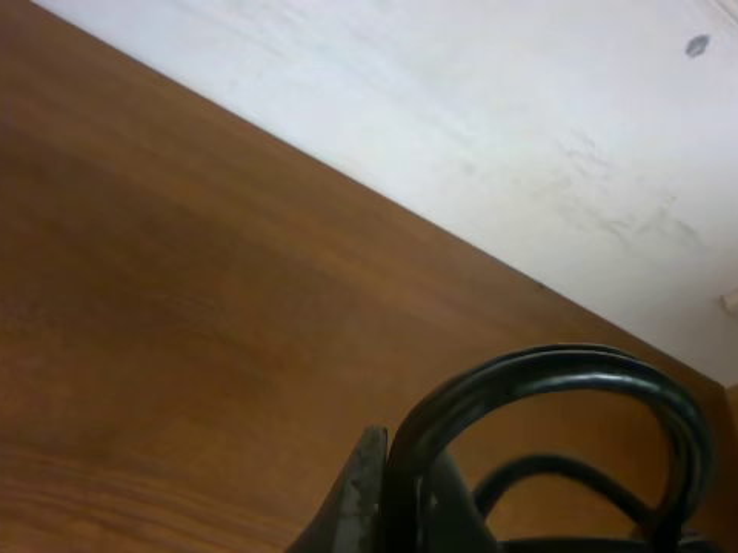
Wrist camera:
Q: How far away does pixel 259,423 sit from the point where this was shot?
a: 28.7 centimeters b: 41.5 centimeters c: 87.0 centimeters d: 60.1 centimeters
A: b
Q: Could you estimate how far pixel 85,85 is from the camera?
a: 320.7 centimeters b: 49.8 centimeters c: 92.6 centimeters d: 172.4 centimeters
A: b
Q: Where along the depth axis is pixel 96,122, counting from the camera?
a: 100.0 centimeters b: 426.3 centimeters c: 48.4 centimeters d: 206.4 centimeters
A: c
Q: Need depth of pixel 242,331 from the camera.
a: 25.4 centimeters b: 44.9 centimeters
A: b
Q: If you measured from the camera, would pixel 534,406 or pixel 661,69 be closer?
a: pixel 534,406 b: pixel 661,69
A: b
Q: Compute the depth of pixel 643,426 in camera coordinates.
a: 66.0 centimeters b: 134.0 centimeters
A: a
